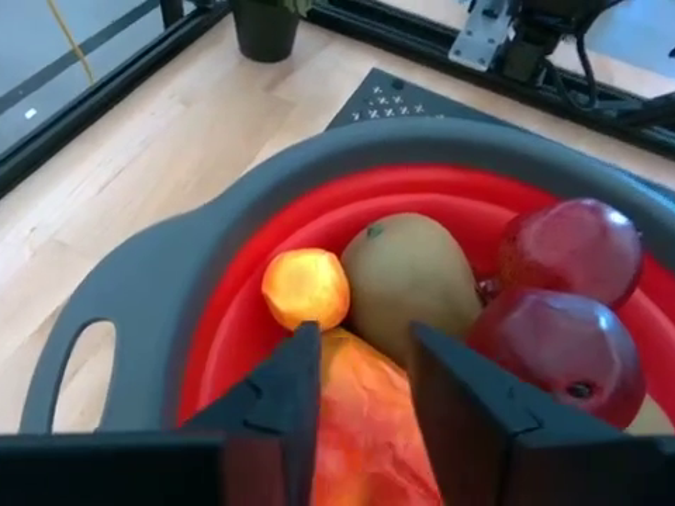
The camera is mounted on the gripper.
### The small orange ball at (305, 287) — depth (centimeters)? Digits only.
14.0

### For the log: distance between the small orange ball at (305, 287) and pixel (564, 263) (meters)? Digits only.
0.084

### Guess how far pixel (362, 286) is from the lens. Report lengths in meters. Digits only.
0.154

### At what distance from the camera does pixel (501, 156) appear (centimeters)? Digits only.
17.6

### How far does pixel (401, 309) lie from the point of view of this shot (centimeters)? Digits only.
14.9

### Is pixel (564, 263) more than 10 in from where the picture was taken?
No

